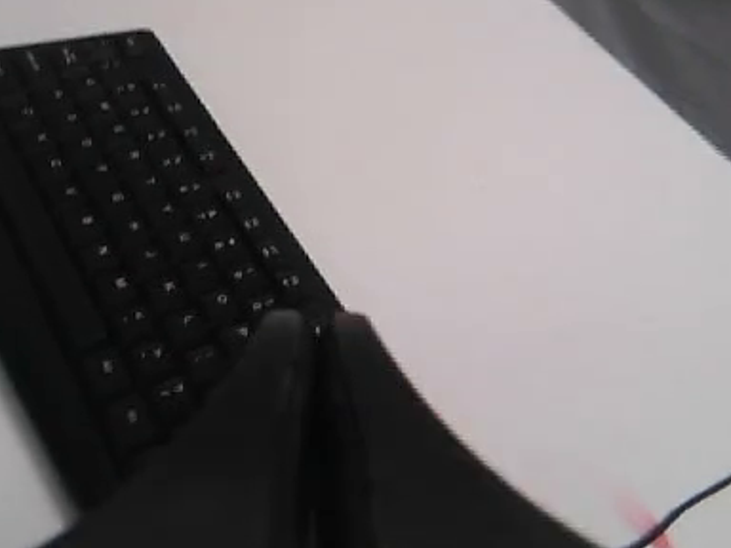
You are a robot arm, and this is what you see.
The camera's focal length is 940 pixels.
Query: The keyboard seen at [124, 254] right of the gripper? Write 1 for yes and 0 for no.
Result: 0
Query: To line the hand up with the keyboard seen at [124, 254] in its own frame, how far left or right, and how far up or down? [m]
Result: 0.08 left, 0.11 down
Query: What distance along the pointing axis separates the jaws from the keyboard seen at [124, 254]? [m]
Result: 0.28
